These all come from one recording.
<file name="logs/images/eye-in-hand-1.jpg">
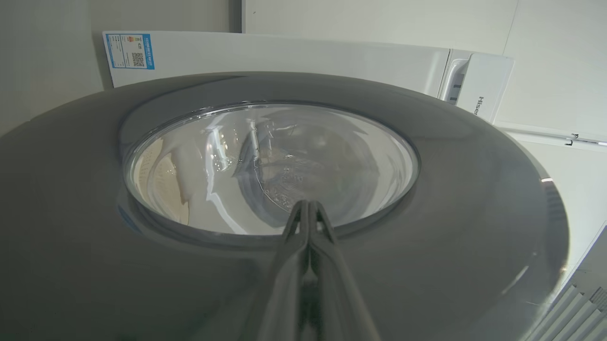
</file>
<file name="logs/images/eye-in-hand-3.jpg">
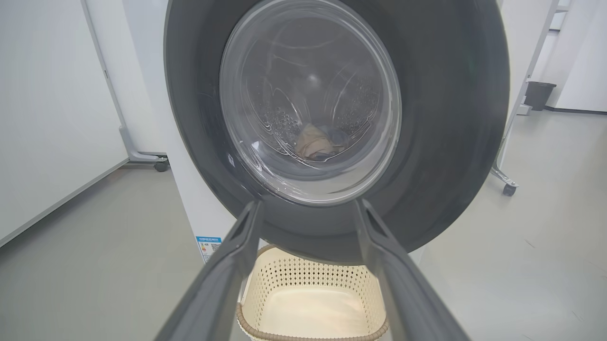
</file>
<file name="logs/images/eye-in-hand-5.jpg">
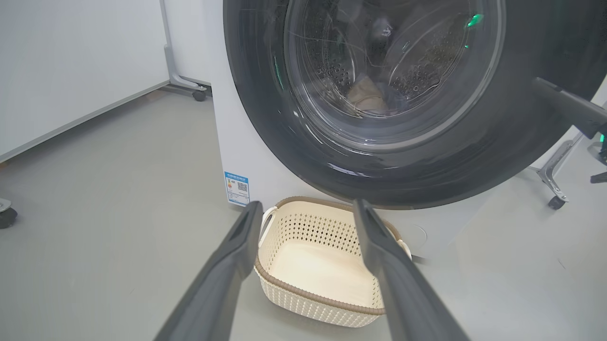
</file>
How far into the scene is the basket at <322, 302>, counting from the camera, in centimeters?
35.3 centimetres.
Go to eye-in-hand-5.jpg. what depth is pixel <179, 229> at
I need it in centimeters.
49.7 centimetres.
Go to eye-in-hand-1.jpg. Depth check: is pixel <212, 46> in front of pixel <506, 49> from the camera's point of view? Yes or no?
Yes.
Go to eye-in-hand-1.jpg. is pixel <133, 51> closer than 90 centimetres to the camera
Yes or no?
Yes.
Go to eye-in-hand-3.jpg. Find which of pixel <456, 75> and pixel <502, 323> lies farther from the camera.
Pixel <502, 323>.
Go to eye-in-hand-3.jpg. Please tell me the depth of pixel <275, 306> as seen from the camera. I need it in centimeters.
50.4 centimetres.
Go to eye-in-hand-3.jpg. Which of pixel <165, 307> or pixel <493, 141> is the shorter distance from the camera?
Pixel <493, 141>.
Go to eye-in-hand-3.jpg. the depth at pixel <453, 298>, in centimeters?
62.8 centimetres.
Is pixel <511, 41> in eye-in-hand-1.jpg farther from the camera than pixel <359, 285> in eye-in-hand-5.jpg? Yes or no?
Yes.
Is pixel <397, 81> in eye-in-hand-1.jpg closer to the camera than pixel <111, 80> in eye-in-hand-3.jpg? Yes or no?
Yes.
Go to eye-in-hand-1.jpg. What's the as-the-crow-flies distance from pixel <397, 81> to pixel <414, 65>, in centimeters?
3.8 centimetres.
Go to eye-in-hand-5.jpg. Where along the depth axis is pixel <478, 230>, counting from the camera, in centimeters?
82.6 centimetres.
